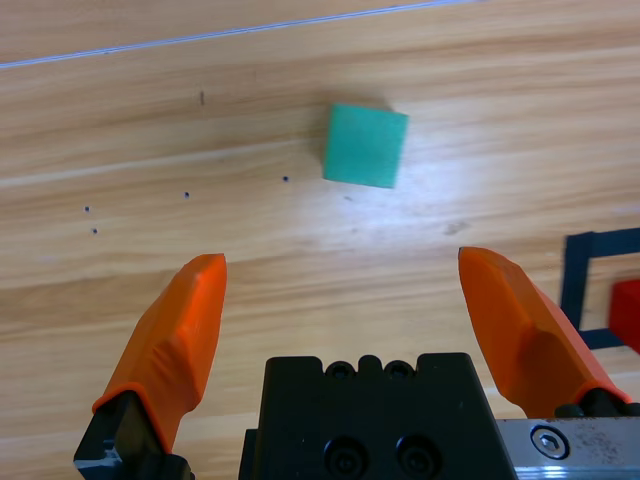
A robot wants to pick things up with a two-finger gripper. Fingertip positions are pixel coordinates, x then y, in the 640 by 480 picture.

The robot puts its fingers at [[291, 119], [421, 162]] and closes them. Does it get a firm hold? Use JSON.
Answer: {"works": true}

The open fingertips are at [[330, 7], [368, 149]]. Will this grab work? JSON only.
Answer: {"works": false, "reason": "finger_hits_object"}

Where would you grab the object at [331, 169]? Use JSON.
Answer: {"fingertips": [[306, 134], [409, 147]]}

